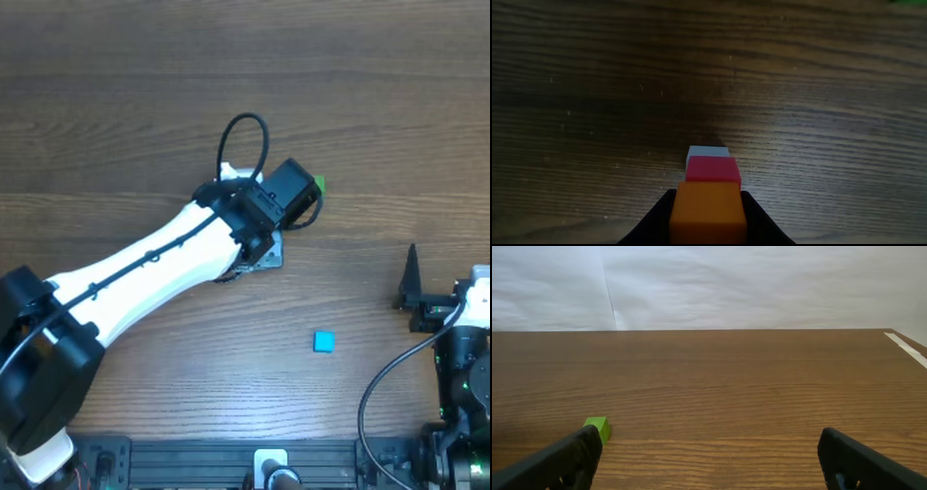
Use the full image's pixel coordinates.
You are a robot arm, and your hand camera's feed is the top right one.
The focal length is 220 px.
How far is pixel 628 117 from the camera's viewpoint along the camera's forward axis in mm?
149

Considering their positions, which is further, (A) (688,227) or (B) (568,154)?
(B) (568,154)

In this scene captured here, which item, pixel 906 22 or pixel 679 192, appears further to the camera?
pixel 906 22

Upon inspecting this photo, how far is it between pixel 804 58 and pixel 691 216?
11.9 centimetres

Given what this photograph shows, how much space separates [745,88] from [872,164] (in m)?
0.10

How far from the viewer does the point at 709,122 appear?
14.9cm

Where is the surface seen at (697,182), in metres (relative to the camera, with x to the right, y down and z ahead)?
(-0.003, 0.026, 0.094)

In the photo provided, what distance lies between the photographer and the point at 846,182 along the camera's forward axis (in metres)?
0.15

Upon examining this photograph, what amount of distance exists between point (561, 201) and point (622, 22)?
0.14 meters

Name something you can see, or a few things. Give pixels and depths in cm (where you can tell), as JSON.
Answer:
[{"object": "orange cube", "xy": [708, 218], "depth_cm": 7.6}, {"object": "red cube", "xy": [713, 170], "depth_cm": 10.6}, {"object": "pale grey cube", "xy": [708, 152]}]

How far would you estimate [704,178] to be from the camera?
0.10 meters

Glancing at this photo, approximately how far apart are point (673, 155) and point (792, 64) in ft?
0.33

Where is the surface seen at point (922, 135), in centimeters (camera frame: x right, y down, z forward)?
(14.8, 0.9, 14.8)

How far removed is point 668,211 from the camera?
8.1 cm

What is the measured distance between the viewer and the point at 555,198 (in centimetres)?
16.1

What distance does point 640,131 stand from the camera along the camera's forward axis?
0.494 feet

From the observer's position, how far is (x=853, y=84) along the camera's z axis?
14.2 centimetres
